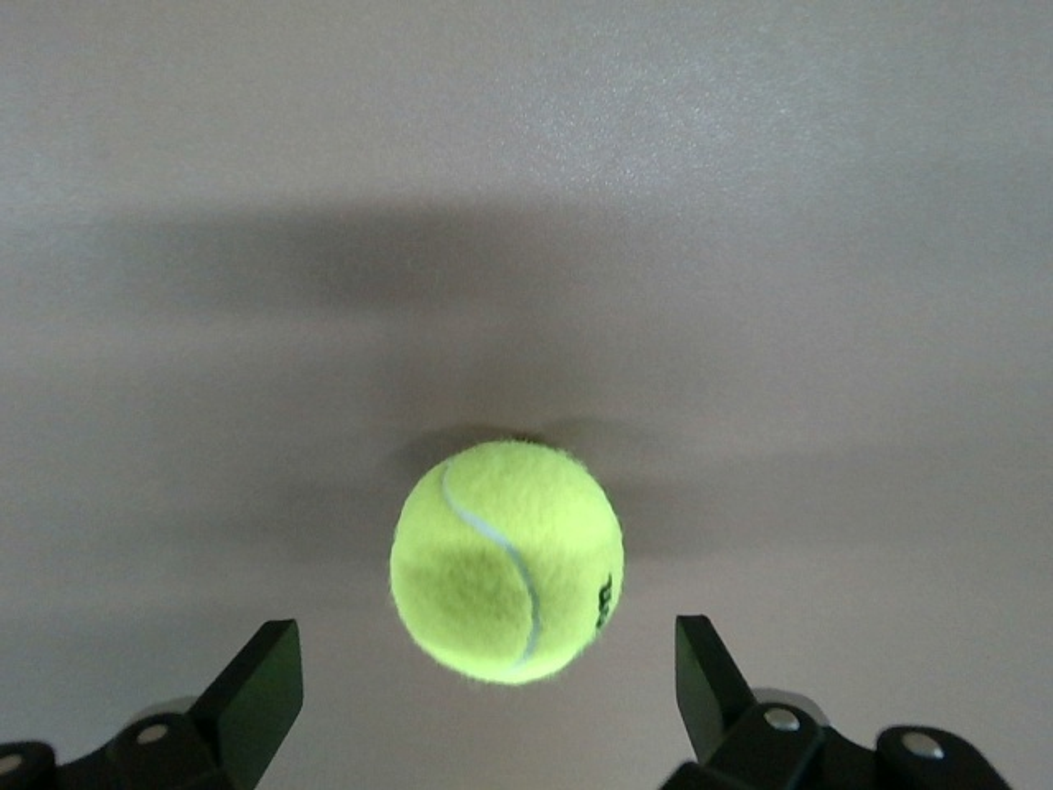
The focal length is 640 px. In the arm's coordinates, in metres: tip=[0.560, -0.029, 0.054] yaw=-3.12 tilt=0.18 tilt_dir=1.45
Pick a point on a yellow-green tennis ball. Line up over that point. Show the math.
Yellow-green tennis ball: pixel (505, 552)
Spot straight below the gripper: (488, 629)
Offset right in the picture ≈ 0.004 m
Offset up in the picture ≈ 0.020 m
Picture right, in the arm's axes = (cos(yaw), sin(yaw)) = (cos(-3.12), sin(-3.12)) = (-1.000, -0.022)
Picture up, in the arm's axes = (-sin(yaw), cos(yaw)) = (0.022, -1.000)
Move = offset right × picture right + offset up × picture up = 0.004 × (-1.000, -0.022) + 0.020 × (0.022, -1.000) = (-0.004, -0.020) m
New position = tip + move = (0.560, -0.029) + (-0.004, -0.020) = (0.556, -0.049) m
Distance to move = √((-0.004)² + (-0.020)²) = 0.02040 m
Lined up before the move (within 0.02 m)? 0.02040 ≥ 0.02, so no
